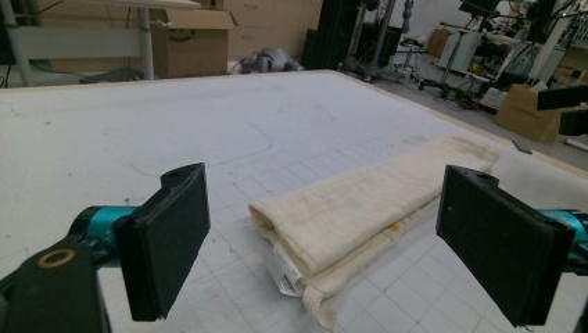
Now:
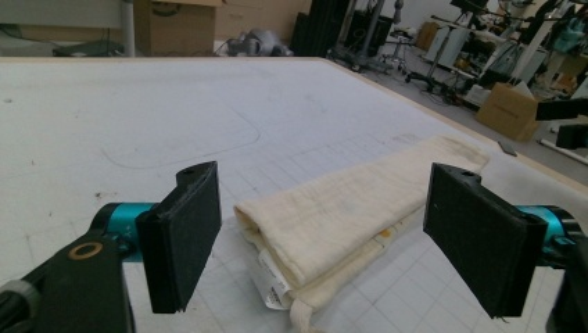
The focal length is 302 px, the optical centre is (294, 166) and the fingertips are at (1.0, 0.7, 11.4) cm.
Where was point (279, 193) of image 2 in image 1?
[290, 193]
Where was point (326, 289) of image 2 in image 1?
[337, 277]
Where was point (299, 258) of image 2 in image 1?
[309, 248]
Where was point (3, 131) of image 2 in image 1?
[44, 148]
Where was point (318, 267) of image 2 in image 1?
[328, 256]
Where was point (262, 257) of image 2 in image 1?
[276, 249]
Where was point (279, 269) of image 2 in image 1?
[292, 260]
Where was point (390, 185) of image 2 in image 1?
[398, 182]
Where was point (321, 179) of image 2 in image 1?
[330, 179]
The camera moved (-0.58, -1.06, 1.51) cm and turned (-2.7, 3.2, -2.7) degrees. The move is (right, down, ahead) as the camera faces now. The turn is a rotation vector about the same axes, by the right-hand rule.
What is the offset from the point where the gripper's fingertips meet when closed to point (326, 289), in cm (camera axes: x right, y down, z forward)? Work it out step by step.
Same point in image 1: (337, 277)
Lens distortion: small
Corrected for the turn = (337, 277) rotated by (2.7, -3.2, 2.7) degrees = (315, 262)
Disparity in y = 262 - 289 = -27 px
Pixels from centre = 262 - 166 = 96 px
Depth = (focal length * move down - pixels from centre * move ahead) / disparity = (302 * (-1.06) - 96 * 1.51) / (-27) = (-320.12 - 144.96) / (-27) = -465.08 / (-27) = 17.2 cm
Right of the camera = (x - centre x) * depth / focal length = (326 - 294) * 17.2 / 302 = 1.8 cm
Down from the camera = (y - centre y) * depth / focal length = (289 - 166) * 17.2 / 302 = 7.0 cm
From the fingertips = (right, down, depth) - fingertips = (1.8, 7.0, 17.2) - (1.0, 0.7, 11.4) = (0.8, 6.3, 5.8) cm
Would the fingertips close on that exact spot? no
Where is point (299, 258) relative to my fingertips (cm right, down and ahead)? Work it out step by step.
Same point in image 1: (309, 248)
Lens distortion: small
Corrected for the turn = (309, 248) rotated by (2.7, -3.2, 2.7) degrees = (289, 233)
Disparity in y = 233 - 258 = -25 px
Pixels from centre = 233 - 166 = 67 px
Depth = (focal length * move down - pixels from centre * move ahead) / disparity = (302 * (-1.06) - 67 * 1.51) / (-25) = (-320.12 - 101.17) / (-25) = -421.29 / (-25) = 16.9 cm
Right of the camera = (x - centre x) * depth / focal length = (299 - 294) * 16.9 / 302 = 0.3 cm
Down from the camera = (y - centre y) * depth / focal length = (258 - 166) * 16.9 / 302 = 5.1 cm
From the fingertips = (right, down, depth) - fingertips = (0.3, 5.1, 16.9) - (1.0, 0.7, 11.4) = (-0.7, 4.4, 5.5) cm
Would the fingertips close on that exact spot? no
